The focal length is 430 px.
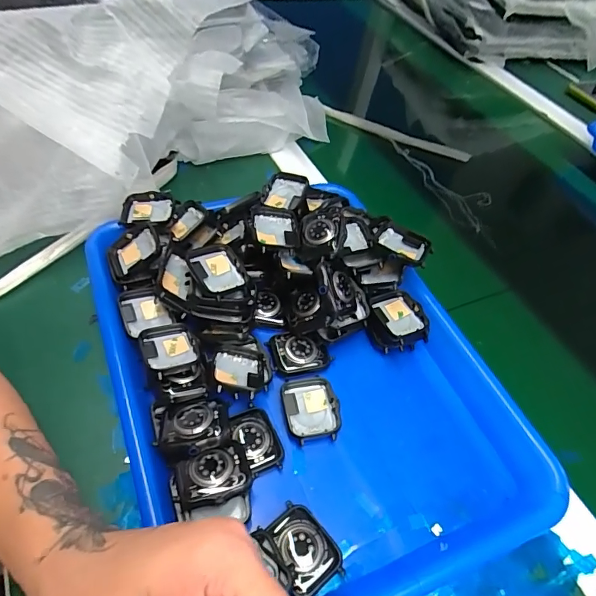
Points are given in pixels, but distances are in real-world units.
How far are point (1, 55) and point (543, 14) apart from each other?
720 mm

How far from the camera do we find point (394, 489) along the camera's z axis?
0.934ft

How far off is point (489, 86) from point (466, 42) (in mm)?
79

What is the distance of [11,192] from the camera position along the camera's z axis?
371 mm

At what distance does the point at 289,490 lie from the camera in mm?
271

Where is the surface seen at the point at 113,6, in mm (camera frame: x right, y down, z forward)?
(-145, -228, 348)

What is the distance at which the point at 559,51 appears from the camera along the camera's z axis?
0.75 meters

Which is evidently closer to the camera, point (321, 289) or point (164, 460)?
point (164, 460)

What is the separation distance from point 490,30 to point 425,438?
2.184 feet

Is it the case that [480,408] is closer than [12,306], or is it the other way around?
[480,408]

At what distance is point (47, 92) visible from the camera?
0.33 meters

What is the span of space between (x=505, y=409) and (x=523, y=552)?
3.48 inches

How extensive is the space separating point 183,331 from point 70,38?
0.23 meters

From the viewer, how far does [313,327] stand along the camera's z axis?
327 millimetres

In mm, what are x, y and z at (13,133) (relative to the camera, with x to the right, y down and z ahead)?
(-227, -131, 348)

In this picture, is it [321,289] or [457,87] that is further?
[457,87]

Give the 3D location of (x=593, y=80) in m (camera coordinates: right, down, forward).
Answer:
(0.509, -0.373, 0.783)

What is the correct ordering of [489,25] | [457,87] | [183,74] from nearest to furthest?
[183,74] < [489,25] < [457,87]

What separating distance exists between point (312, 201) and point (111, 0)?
221 millimetres

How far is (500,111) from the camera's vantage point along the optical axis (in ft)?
2.65

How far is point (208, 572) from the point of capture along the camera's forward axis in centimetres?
14.9

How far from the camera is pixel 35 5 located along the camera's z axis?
0.33 meters

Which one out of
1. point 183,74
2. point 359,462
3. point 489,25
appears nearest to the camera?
point 359,462
